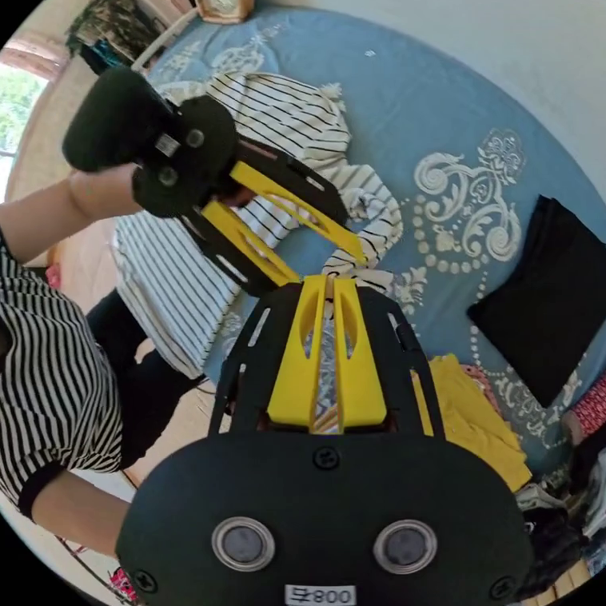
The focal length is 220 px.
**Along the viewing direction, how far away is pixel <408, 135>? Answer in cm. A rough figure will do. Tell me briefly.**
From where the picture was taken, pixel <408, 135> is about 35 cm away.

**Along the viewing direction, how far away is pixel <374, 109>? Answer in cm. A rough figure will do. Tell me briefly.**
From where the picture was taken, pixel <374, 109> is about 36 cm away.

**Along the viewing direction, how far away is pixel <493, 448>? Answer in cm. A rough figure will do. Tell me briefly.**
From where the picture was taken, pixel <493, 448> is about 23 cm away.

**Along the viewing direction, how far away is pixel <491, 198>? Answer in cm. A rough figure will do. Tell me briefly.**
From where the picture was taken, pixel <491, 198> is about 31 cm away.

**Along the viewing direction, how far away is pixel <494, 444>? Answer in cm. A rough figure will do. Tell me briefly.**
From where the picture was taken, pixel <494, 444> is about 23 cm away.

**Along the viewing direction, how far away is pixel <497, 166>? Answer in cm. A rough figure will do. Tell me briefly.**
From where the picture was taken, pixel <497, 166> is about 30 cm away.

